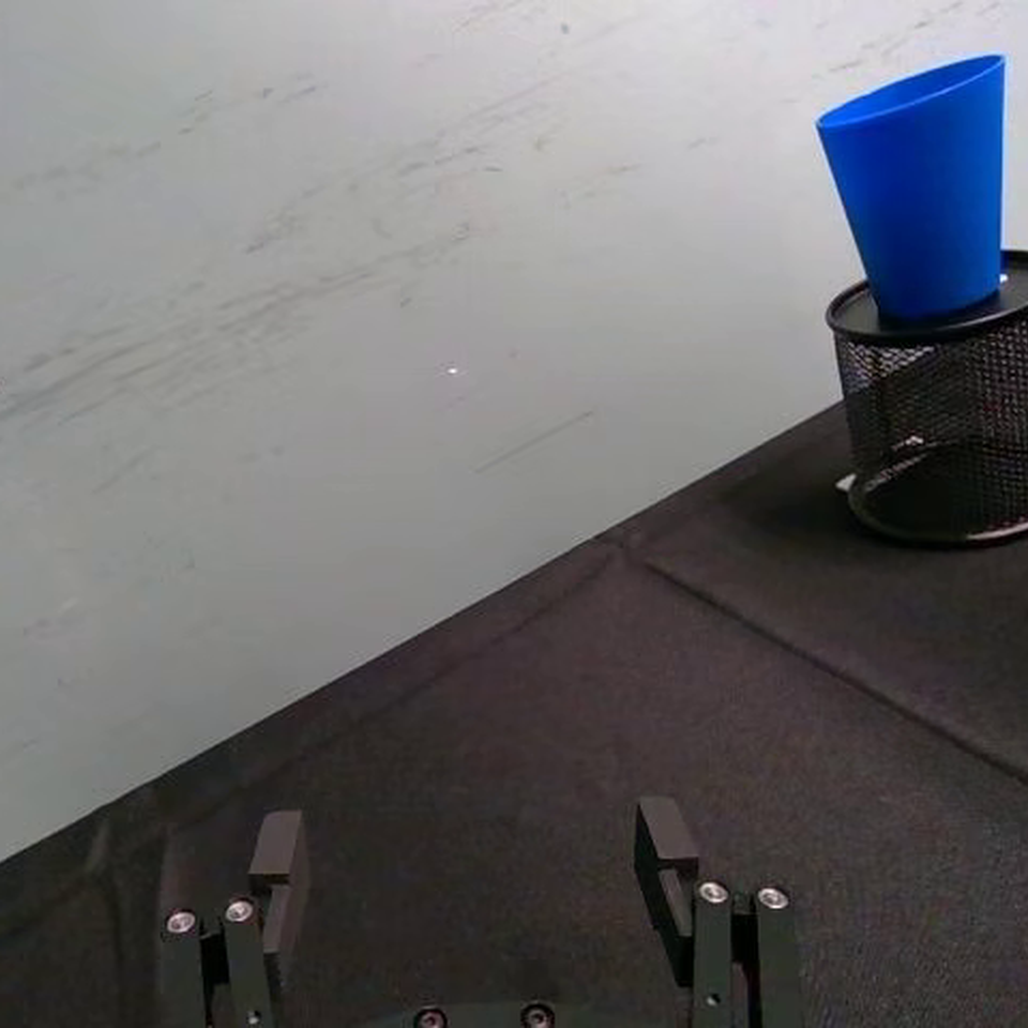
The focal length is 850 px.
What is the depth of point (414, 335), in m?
0.682
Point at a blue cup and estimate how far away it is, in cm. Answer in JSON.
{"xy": [913, 148], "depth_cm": 29.9}
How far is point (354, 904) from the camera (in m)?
0.308
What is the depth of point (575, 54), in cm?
65.3
